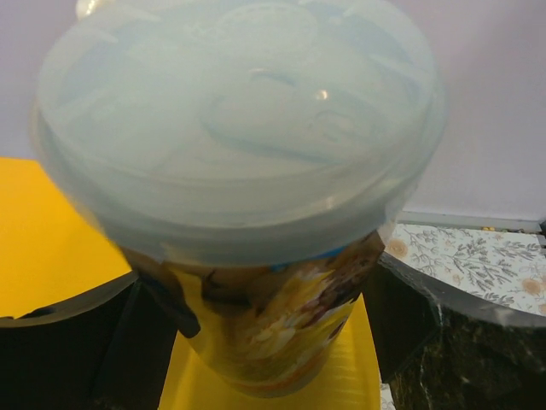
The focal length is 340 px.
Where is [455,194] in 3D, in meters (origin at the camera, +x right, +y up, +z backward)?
(0.326, 0.026, -0.602)

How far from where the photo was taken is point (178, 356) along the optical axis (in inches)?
6.32

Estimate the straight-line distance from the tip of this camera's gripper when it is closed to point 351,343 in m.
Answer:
0.062

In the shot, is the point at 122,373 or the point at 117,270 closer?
the point at 122,373

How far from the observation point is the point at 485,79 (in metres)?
0.422

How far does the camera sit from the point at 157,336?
10.9 cm

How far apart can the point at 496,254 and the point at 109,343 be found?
0.662 metres

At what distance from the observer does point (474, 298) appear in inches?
3.34

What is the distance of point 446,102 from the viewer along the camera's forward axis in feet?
1.454

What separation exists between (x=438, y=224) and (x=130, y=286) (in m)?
0.632

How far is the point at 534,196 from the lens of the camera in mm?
582

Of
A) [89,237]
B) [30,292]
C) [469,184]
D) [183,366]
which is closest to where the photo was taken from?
[183,366]

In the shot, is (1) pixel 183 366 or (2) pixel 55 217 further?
(2) pixel 55 217

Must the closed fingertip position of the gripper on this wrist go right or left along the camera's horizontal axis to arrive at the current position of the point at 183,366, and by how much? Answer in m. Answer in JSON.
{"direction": "left", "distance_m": 0.043}

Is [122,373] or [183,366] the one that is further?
[183,366]

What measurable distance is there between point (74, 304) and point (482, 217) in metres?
0.708

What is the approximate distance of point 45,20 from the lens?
0.415 metres

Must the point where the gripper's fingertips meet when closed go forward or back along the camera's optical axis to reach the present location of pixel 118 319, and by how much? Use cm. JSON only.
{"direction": "back", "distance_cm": 6.6}

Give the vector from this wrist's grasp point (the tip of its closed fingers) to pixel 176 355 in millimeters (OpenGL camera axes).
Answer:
(-48, -53, -11)

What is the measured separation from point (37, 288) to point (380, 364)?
0.179m

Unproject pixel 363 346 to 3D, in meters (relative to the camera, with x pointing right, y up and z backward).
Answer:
(0.043, -0.067, -0.163)

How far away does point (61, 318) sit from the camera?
7.0 cm

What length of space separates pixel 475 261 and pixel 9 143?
86.4 centimetres

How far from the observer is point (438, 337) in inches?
2.93

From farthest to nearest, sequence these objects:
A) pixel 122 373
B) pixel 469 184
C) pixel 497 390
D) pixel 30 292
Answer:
pixel 469 184, pixel 30 292, pixel 122 373, pixel 497 390

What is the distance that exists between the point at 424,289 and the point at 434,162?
51.2cm

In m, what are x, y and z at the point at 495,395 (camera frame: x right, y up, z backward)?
(0.040, -0.034, -0.060)
